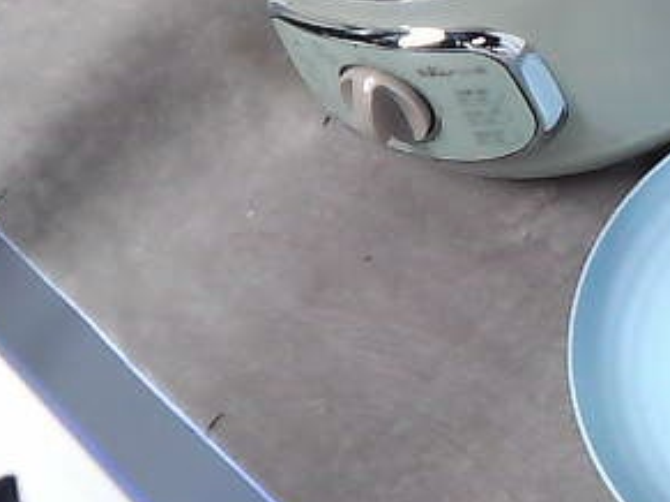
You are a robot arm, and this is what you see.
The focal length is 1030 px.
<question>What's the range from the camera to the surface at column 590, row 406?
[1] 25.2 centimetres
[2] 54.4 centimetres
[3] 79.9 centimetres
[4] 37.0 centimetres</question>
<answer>4</answer>
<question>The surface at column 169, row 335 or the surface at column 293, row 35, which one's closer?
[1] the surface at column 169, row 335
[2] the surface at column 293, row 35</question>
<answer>2</answer>
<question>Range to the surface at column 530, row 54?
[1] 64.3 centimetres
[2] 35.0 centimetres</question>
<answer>2</answer>
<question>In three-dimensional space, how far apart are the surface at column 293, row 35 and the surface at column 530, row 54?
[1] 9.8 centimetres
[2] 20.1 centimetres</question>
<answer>1</answer>
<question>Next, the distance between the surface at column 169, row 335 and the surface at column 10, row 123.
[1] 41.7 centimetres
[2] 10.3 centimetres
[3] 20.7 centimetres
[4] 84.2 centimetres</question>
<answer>3</answer>
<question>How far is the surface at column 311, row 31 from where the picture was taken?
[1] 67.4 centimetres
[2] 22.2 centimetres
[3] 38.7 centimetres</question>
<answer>3</answer>
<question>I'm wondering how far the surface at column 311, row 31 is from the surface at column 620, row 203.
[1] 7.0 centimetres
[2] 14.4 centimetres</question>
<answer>2</answer>
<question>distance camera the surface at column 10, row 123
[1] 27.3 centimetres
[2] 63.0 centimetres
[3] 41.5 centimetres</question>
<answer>2</answer>
